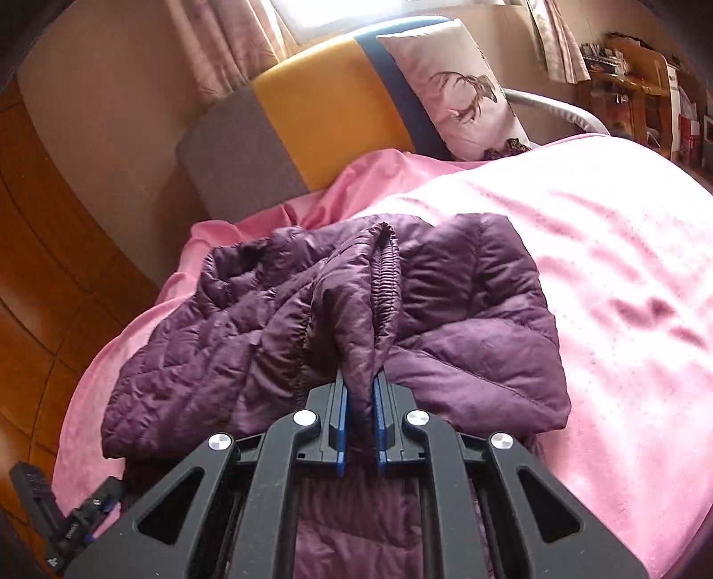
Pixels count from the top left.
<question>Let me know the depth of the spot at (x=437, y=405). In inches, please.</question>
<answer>4.5</answer>
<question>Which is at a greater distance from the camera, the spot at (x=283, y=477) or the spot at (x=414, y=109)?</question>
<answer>spot at (x=414, y=109)</answer>
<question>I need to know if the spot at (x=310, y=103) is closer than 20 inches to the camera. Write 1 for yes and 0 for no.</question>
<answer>0</answer>
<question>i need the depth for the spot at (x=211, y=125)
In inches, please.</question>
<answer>28.8</answer>
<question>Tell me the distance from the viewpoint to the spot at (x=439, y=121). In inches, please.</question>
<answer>27.4</answer>
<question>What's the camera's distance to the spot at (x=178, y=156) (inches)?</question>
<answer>30.4</answer>
